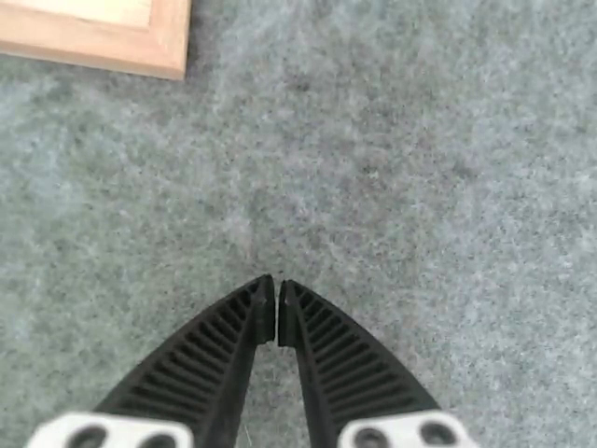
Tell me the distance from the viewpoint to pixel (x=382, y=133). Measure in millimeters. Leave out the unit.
145
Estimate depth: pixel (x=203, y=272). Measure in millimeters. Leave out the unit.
129
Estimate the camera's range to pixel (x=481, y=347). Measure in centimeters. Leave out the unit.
15.5
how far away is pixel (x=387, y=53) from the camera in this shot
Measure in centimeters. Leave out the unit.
14.5
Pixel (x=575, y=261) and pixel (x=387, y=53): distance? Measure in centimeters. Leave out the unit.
10.9
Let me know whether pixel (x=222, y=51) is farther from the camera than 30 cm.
no
